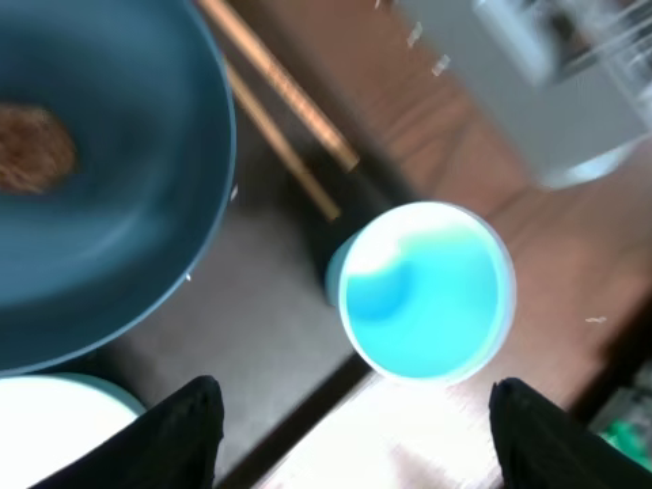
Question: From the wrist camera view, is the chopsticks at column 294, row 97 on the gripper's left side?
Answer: Yes

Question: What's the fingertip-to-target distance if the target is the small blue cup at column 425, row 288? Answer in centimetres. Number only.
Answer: 16.4

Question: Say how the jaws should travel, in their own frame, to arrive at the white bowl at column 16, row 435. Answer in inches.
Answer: left by 6.2, down by 3.7, forward by 2.7

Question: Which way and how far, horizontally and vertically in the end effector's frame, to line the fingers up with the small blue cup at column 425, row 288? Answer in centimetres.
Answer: right by 3.8, down by 6.2

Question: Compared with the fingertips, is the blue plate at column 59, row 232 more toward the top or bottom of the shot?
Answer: Top

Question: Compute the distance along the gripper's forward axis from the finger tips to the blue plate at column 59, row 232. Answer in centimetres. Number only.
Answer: 13.1

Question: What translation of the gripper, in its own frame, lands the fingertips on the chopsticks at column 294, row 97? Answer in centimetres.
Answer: left by 3.8, up by 3.7, forward by 19.5

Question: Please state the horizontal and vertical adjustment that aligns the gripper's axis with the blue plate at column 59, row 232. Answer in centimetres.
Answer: left by 15.3, down by 2.0

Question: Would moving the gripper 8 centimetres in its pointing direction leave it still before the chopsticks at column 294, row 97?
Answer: Yes

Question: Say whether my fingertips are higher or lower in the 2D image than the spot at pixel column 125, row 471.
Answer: Higher

